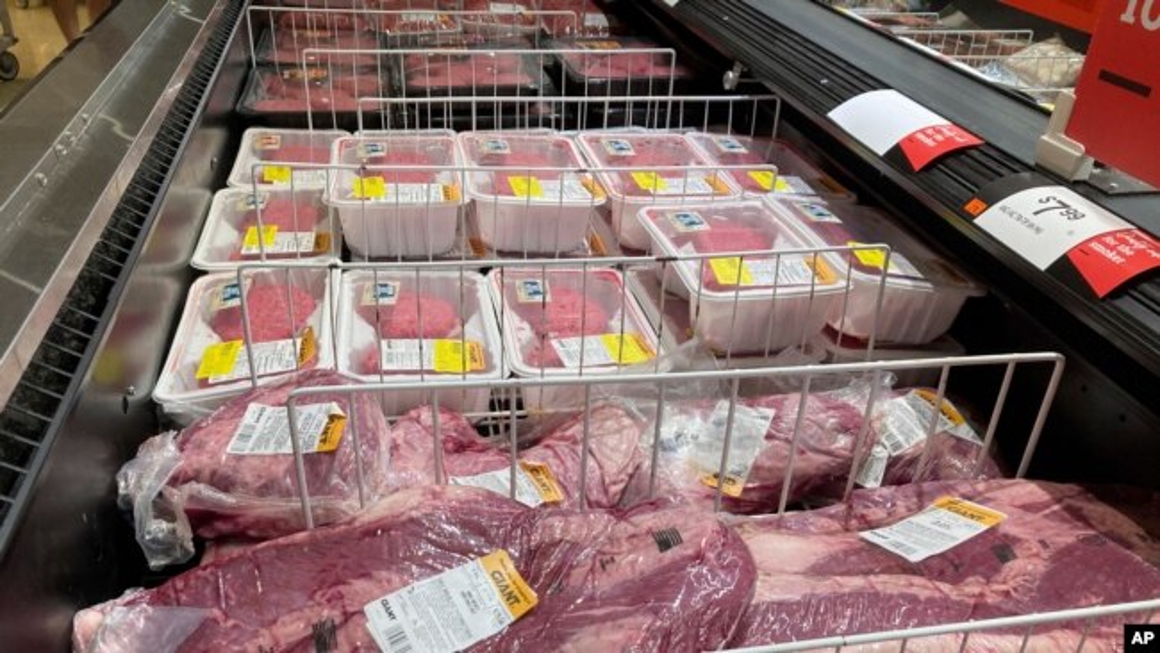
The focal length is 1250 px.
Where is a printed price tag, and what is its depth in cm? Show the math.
Position in the image: (936, 529)
Edges: (862, 537), (1002, 512)
Apparent span = sqrt((1002 - 862)^2 + (537 - 512)^2) = 142 px
Actual span: about 11.2 cm
Distance = focal length * actual span / apparent span = 1250 * 11.2 / 142 = 98.6 cm
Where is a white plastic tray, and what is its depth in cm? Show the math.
Position in the image: (907, 275)
Edges: (775, 200), (948, 329)
Apparent span = sqrt((948 - 775)^2 + (329 - 200)^2) = 216 px
Actual span: about 22.1 cm
Distance = focal length * actual span / apparent span = 1250 * 22.1 / 216 = 127.9 cm
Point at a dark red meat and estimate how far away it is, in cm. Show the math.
Position in the image: (266, 314)
Edges: (211, 327), (314, 302)
Apparent span = sqrt((314 - 211)^2 + (327 - 302)^2) = 106 px
Actual span: about 10.9 cm
Distance = focal length * actual span / apparent span = 1250 * 10.9 / 106 = 128.5 cm
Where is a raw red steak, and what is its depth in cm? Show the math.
Position in the image: (250, 482)
Edges: (122, 500), (386, 436)
Apparent span = sqrt((386 - 122)^2 + (500 - 436)^2) = 272 px
Actual span: about 21.9 cm
Distance = focal length * actual span / apparent span = 1250 * 21.9 / 272 = 100.6 cm
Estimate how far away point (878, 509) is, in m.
1.042
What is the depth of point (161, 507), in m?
1.005
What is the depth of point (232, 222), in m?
1.486
